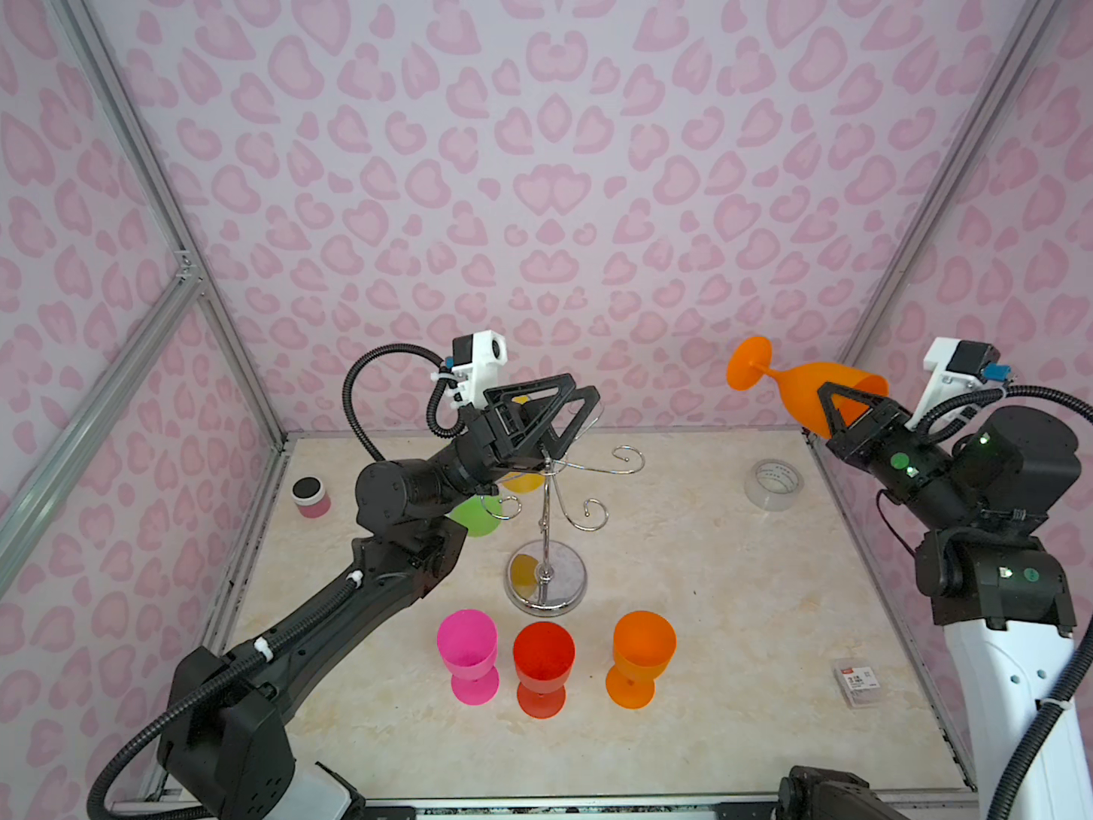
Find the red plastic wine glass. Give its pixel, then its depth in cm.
(544, 652), 75.2 cm
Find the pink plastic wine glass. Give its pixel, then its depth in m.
(468, 642), 0.793 m
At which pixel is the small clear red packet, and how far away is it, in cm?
(860, 685), 85.3 cm
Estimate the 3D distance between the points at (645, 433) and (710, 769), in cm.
66.5
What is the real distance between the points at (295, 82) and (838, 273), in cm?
91.2
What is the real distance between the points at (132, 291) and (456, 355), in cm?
58.9
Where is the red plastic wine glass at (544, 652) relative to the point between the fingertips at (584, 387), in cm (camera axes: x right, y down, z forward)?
-2.4, 31.4, 24.3
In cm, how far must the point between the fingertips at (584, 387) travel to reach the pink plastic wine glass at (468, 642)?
44.1
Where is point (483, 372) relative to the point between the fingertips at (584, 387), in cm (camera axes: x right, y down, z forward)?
-9.3, -2.1, 3.8
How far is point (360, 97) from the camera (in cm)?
79.0
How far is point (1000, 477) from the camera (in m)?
0.433
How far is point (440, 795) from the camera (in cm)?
78.5
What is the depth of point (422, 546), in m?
0.561
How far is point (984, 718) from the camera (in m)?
0.418
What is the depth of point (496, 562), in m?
1.021
